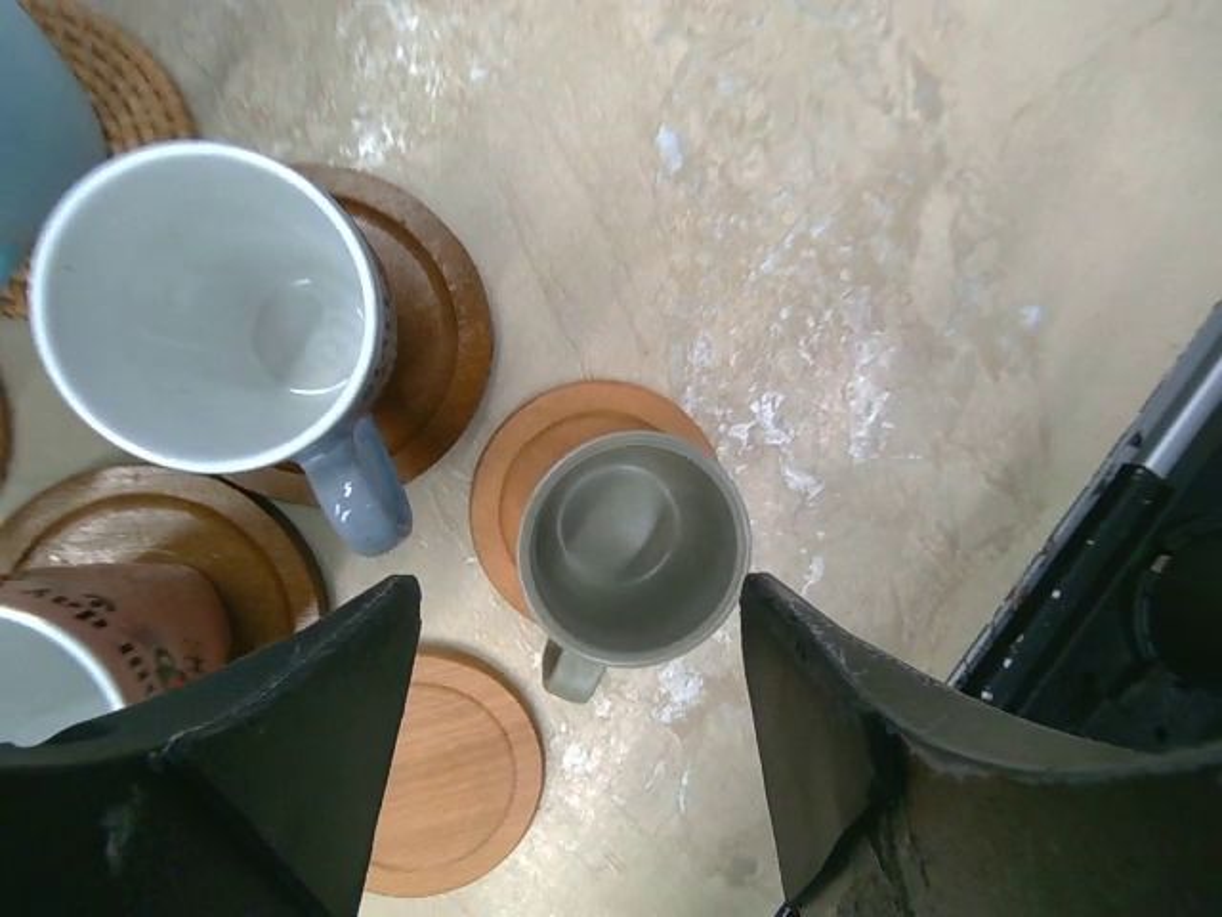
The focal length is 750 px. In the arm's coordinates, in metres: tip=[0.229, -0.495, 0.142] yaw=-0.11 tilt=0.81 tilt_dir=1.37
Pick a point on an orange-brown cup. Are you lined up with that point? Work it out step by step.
Orange-brown cup: at (100, 639)
Going straight down, the gripper lands at: (562, 534)
Error right in the picture: about -0.105 m
Error up in the picture: about -0.015 m
Picture right, in the arm's axes = (cos(yaw), sin(yaw)) = (cos(-0.11), sin(-0.11)) = (0.994, -0.110)
Picture up, in the arm's axes = (-sin(yaw), cos(yaw)) = (0.110, 0.994)
Move = error right * picture right + error up * picture up = -0.105 * (0.994, -0.110) + (-0.015) * (0.110, 0.994) = (-0.106, -0.003) m
Target = tip + move = (0.229, -0.495) + (-0.106, -0.003) = (0.123, -0.498) m
Distance to move = sqrt((-0.106)^2 + (-0.003)^2) = 0.106 m
Lined up (within 0.02 m)? 0.106 >= 0.02, so no
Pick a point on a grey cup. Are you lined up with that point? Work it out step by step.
Grey cup: at (634, 545)
Going straight down, the gripper lands at: (562, 534)
Error right in the picture: about 0.025 m
Error up in the picture: about -0.005 m
Picture right, in the arm's axes = (cos(yaw), sin(yaw)) = (cos(-0.11), sin(-0.11)) = (0.994, -0.110)
Picture up, in the arm's axes = (-sin(yaw), cos(yaw)) = (0.110, 0.994)
Move = error right * picture right + error up * picture up = 0.025 * (0.994, -0.110) + (-0.005) * (0.110, 0.994) = (0.024, -0.008) m
Target = tip + move = (0.229, -0.495) + (0.024, -0.008) = (0.253, -0.503) m
Distance to move = sqrt(0.024^2 + (-0.008)^2) = 0.025 m
Lined up (within 0.02 m)? 0.025 >= 0.02, so no
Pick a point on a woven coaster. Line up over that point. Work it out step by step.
Woven coaster: at (134, 94)
Going straight down, the gripper lands at: (562, 534)
Error right in the picture: about -0.135 m
Error up in the picture: about 0.138 m
Picture right, in the arm's axes = (cos(yaw), sin(yaw)) = (cos(-0.11), sin(-0.11)) = (0.994, -0.110)
Picture up, in the arm's axes = (-sin(yaw), cos(yaw)) = (0.110, 0.994)
Move = error right * picture right + error up * picture up = -0.135 * (0.994, -0.110) + 0.138 * (0.110, 0.994) = (-0.119, 0.152) m
Target = tip + move = (0.229, -0.495) + (-0.119, 0.152) = (0.110, -0.343) m
Distance to move = sqrt((-0.119)^2 + 0.152^2) = 0.193 m
Already lined up (within 0.02 m)? 0.193 >= 0.02, so no
